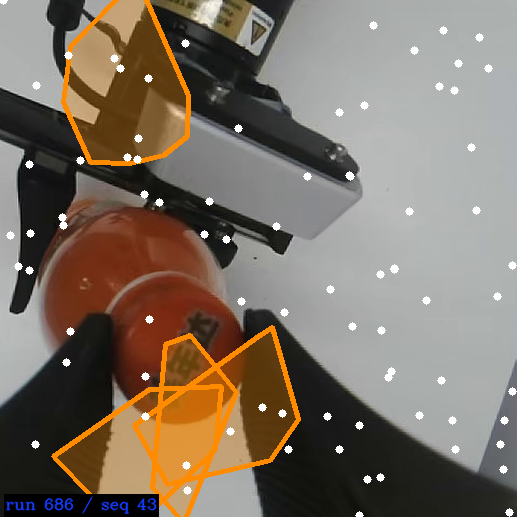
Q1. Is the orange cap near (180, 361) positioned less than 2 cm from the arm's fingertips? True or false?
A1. true

